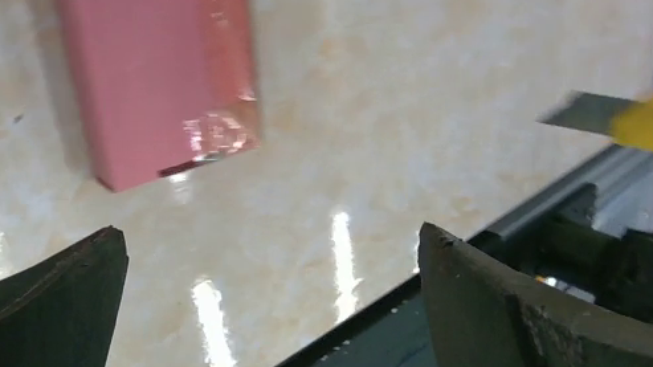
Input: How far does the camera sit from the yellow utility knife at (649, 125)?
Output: about 6.2 inches
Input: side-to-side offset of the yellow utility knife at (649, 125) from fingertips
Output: right: 4.6 inches
